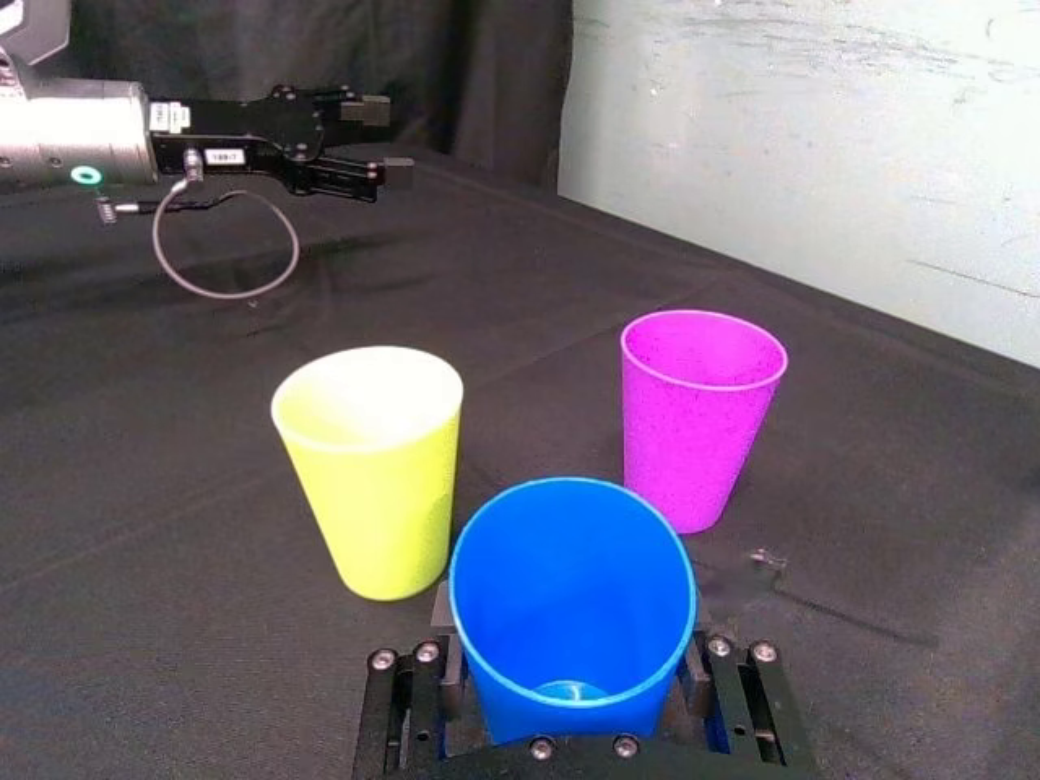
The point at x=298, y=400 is 0.078m above the table.
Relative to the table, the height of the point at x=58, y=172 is 0.107m.
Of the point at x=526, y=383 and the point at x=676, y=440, the point at x=676, y=440 is higher.
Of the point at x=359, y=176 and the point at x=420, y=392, the point at x=420, y=392 is lower.
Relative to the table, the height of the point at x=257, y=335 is 0.000m.
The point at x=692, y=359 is 0.058m above the table.
